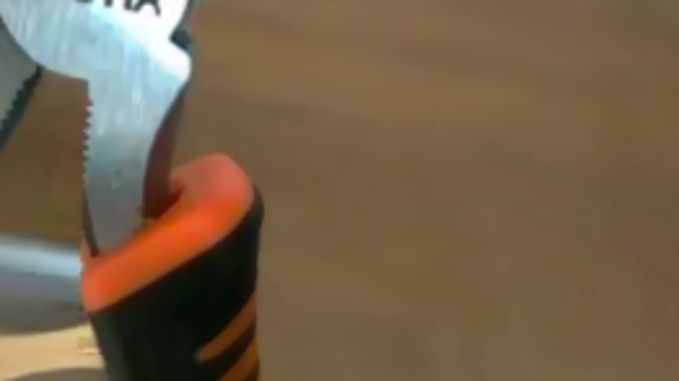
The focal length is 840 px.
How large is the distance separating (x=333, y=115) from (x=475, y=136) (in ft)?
0.242

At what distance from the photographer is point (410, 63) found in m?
0.458

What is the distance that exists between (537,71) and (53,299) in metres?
0.278

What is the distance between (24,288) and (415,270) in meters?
0.195

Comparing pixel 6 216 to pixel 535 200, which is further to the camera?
pixel 535 200

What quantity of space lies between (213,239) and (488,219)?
1.234ft

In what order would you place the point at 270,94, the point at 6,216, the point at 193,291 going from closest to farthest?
the point at 193,291, the point at 6,216, the point at 270,94

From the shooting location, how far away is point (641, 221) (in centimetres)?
45.2

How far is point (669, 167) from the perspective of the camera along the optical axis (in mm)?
461

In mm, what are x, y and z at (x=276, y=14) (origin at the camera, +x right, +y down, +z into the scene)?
(-36, -95, 456)

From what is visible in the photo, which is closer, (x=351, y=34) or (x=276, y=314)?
(x=276, y=314)

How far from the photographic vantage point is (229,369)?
0.263 feet

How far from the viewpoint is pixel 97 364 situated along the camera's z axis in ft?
1.275

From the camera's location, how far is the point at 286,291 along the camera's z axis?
41.9 cm

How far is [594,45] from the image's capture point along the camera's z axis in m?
0.474

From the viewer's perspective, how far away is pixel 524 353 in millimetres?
427

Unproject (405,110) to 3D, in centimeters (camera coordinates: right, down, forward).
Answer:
(3.2, -4.2, 45.1)
